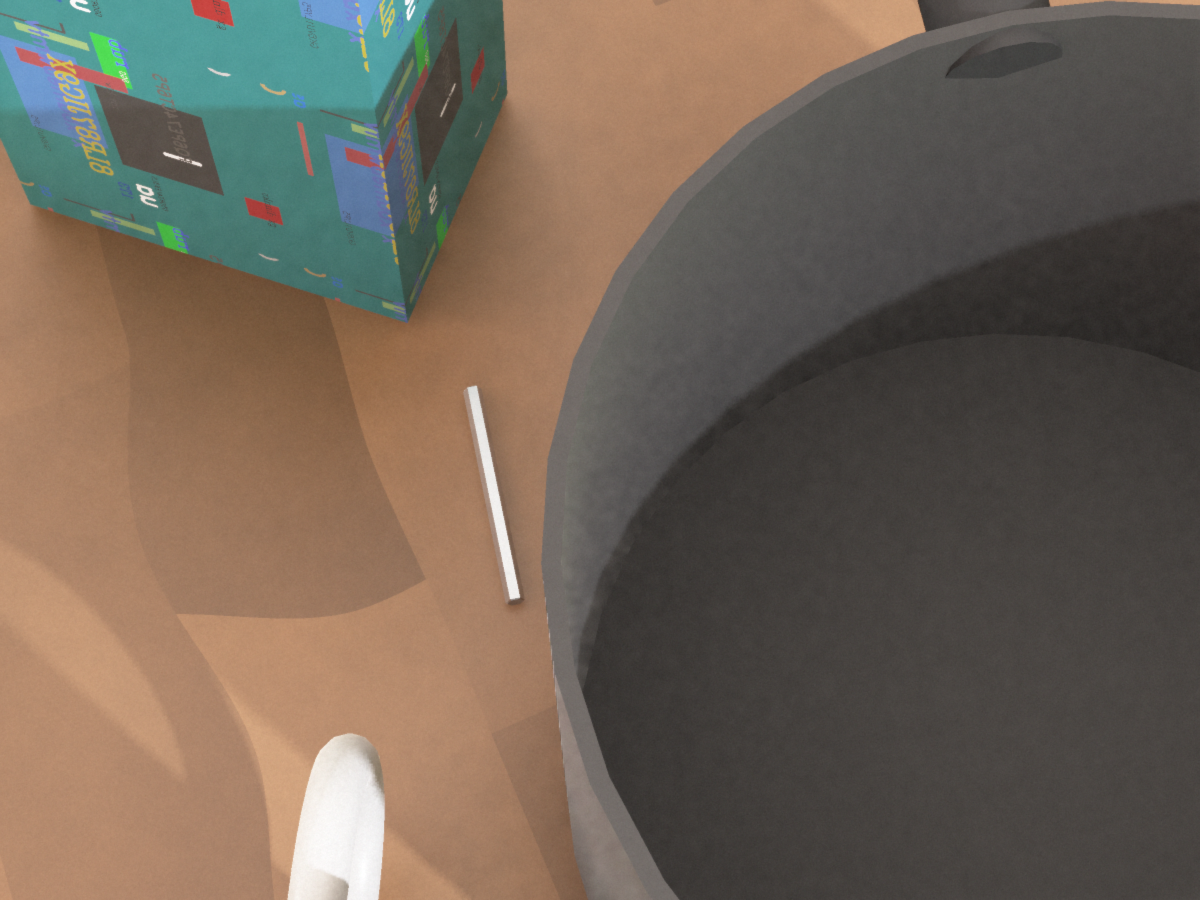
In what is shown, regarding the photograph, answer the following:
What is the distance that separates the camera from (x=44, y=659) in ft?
1.405

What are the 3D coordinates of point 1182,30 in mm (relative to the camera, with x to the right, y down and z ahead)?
(100, -72, 360)

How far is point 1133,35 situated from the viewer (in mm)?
362

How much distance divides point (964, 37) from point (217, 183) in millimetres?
161

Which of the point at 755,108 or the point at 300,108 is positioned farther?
the point at 755,108

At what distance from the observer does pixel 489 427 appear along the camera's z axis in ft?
1.473

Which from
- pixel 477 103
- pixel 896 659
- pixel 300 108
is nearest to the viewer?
pixel 300 108

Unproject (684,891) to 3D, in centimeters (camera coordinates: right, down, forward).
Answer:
(1.6, 8.6, 40.6)

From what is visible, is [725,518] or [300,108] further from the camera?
[725,518]

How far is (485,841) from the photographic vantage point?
1.357 feet

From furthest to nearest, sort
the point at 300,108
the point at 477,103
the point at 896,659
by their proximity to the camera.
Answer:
the point at 477,103
the point at 896,659
the point at 300,108

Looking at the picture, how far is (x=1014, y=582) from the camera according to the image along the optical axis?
1.421 feet

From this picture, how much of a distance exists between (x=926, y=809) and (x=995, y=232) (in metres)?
0.115

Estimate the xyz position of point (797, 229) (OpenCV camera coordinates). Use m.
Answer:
(0.037, -0.041, 0.387)

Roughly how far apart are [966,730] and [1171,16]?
0.146 metres

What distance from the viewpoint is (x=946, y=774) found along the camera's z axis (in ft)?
1.365

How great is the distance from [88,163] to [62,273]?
0.107ft

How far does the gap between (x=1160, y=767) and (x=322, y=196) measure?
0.666ft

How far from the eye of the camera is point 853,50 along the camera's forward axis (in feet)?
1.617

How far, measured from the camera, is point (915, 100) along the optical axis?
36.8 centimetres

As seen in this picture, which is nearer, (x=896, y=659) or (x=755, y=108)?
(x=896, y=659)

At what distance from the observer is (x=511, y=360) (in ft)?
1.502

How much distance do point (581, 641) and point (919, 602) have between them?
7.6 centimetres
